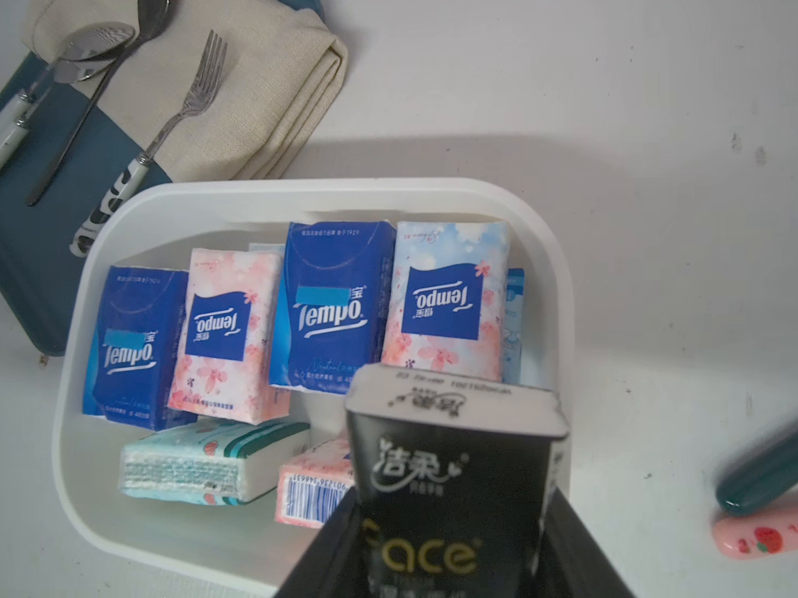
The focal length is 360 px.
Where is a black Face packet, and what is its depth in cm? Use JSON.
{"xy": [449, 456], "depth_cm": 6.2}
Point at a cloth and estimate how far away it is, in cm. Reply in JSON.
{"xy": [243, 93], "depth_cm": 23.4}
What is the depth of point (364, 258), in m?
0.167
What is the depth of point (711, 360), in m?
0.186
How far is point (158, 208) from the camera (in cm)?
19.5
